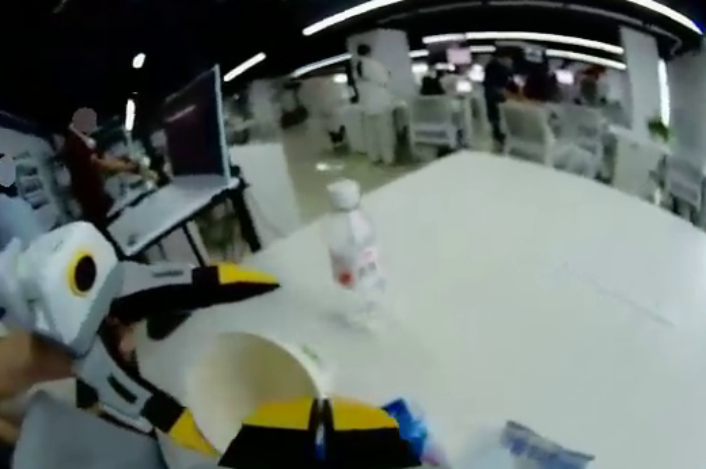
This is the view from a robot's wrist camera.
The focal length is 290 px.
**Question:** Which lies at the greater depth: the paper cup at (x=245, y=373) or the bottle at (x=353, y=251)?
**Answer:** The bottle is the farther one.

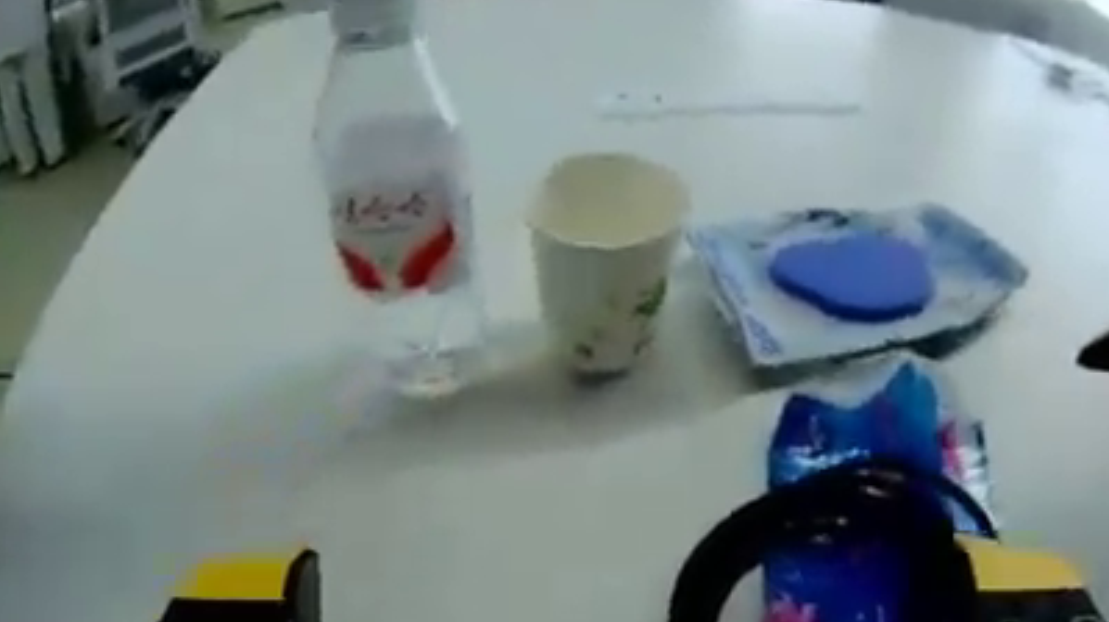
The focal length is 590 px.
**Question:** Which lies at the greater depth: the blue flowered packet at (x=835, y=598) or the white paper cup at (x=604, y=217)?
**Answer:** The white paper cup is the farther one.

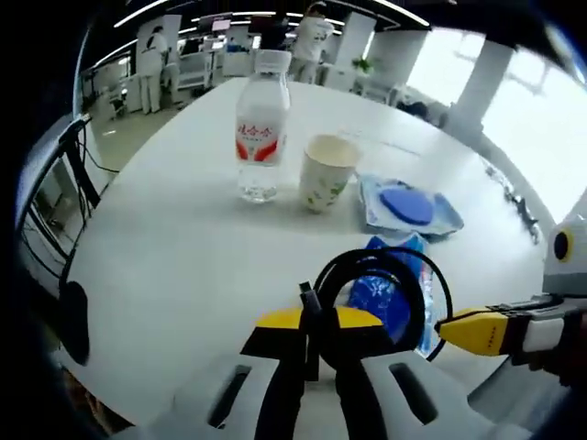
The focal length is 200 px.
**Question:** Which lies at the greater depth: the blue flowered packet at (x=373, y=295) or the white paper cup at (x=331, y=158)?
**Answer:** The white paper cup is the farther one.

